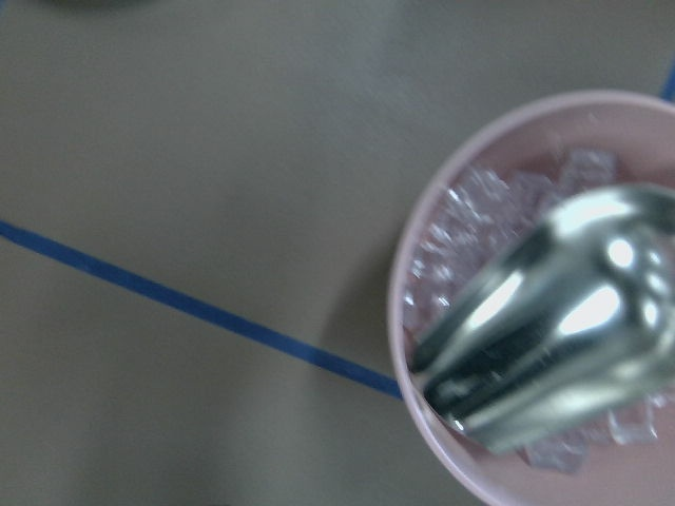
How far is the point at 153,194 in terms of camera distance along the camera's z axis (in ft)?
0.934

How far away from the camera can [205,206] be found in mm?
288

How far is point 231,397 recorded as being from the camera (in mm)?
286

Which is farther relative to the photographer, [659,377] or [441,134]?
[441,134]

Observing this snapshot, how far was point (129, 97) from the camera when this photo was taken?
0.935ft

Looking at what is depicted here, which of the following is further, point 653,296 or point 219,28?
point 219,28

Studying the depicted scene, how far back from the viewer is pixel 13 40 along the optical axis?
27.8 centimetres

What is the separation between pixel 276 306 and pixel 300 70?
0.473ft

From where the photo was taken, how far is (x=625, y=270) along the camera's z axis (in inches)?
8.78

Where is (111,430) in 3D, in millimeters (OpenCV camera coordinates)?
(-130, 102, 278)

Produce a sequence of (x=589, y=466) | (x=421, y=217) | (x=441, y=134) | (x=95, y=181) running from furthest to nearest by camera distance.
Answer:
1. (x=441, y=134)
2. (x=95, y=181)
3. (x=589, y=466)
4. (x=421, y=217)

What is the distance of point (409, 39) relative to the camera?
306 millimetres

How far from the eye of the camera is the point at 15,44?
0.914 feet

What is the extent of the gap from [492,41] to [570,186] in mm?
112

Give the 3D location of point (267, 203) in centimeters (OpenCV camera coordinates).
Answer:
(-4.3, -2.8, 29.2)

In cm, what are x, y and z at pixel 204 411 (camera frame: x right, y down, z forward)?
(-7.9, 9.3, 28.4)

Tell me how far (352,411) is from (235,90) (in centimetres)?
20.6

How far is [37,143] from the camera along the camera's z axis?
0.912 ft

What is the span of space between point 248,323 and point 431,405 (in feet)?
0.377

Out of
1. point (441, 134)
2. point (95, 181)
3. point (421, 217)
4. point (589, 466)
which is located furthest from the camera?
point (441, 134)

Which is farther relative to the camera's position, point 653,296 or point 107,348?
point 107,348

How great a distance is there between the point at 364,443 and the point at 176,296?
142mm

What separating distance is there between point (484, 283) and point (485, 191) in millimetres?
60
